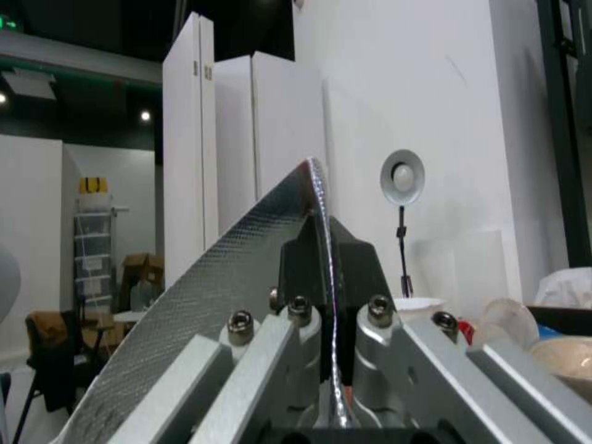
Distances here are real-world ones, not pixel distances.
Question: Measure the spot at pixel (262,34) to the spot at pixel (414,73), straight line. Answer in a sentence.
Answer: The actual distance between the spot at pixel (262,34) and the spot at pixel (414,73) is close to 3.92 meters.

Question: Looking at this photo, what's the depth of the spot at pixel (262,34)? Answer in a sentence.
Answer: By my estimate, the spot at pixel (262,34) is 4.53 meters from the camera.

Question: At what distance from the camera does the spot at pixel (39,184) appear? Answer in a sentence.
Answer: Seen from the camera, the spot at pixel (39,184) lies at a depth of 3.03 meters.

